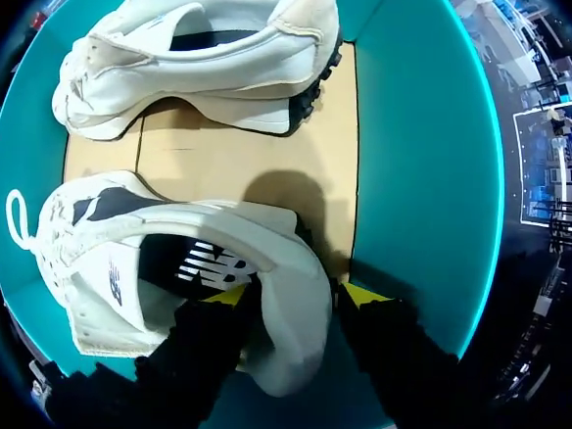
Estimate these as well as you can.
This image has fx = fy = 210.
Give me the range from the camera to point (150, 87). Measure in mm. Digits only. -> 87
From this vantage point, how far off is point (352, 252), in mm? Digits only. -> 184
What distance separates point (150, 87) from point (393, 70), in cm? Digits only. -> 16.3
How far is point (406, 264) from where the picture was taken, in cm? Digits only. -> 10.5
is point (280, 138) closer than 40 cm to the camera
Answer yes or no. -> yes
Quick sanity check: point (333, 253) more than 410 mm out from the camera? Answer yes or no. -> no
